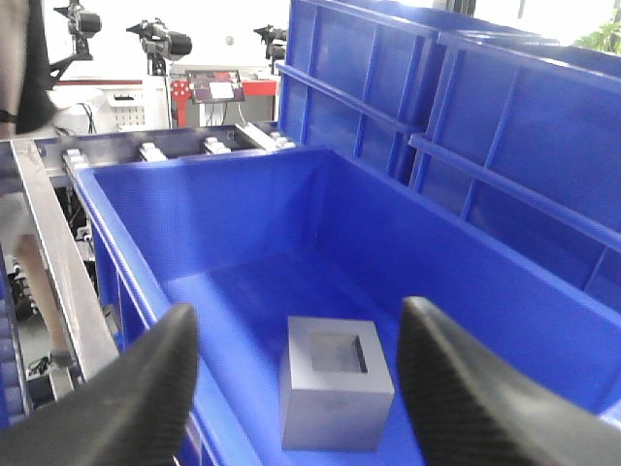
farther one between pixel (274, 132) and pixel (576, 144) ... pixel (274, 132)
closer: pixel (456, 411) or pixel (282, 245) ... pixel (456, 411)
pixel (603, 338) camera depth (cm) ... 42.3
depth of pixel (297, 275) (cm) ... 68.7
depth of pixel (412, 310) (cm) ... 11.5
Euclidean distance pixel (282, 245) to pixel (297, 275) (cm) ... 5.8
